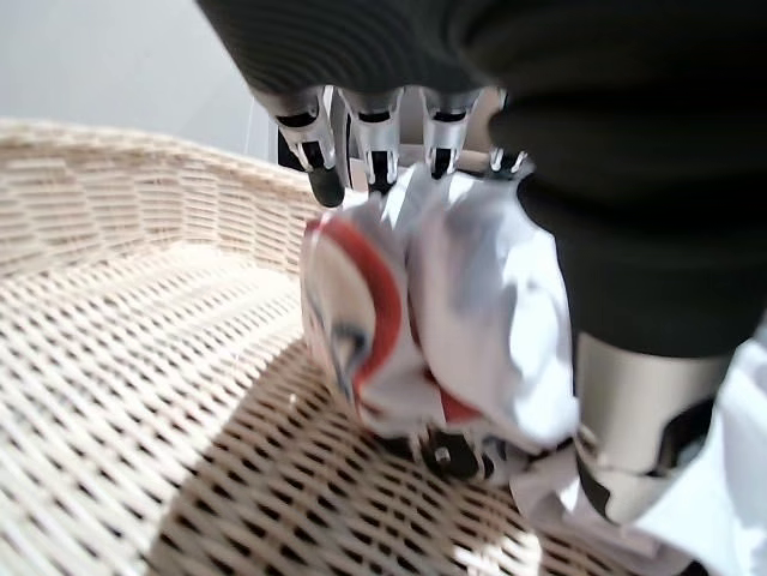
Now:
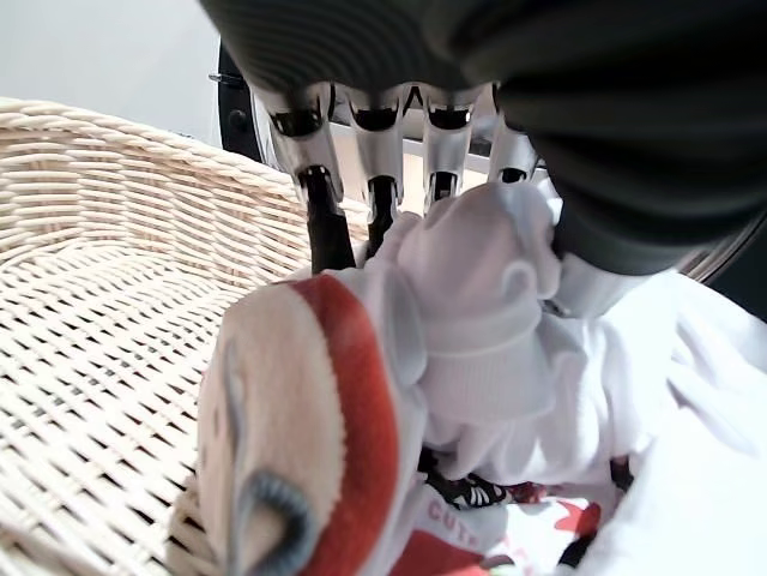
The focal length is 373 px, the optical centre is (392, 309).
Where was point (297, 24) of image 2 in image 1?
on the gripper
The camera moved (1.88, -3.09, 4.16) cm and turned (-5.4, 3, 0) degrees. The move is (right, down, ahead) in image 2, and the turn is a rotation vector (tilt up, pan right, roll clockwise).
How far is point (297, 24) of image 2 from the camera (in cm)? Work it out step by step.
Match in image 1: it moves with the camera, so can't triangulate
Depth by eye ≈ 6.1 cm
